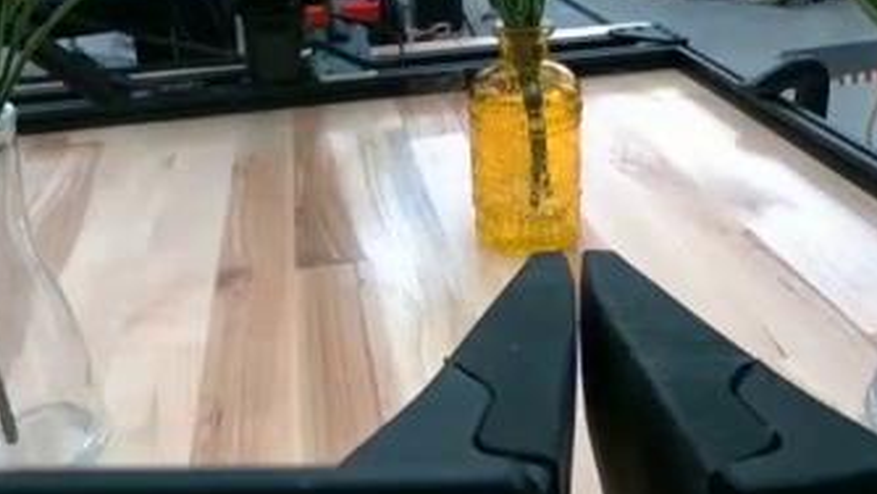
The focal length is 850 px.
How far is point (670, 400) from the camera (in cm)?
6.7
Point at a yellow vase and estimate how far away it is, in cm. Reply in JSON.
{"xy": [526, 98], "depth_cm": 49.7}
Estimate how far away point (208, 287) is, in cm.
51.0
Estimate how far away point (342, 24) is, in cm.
79.7
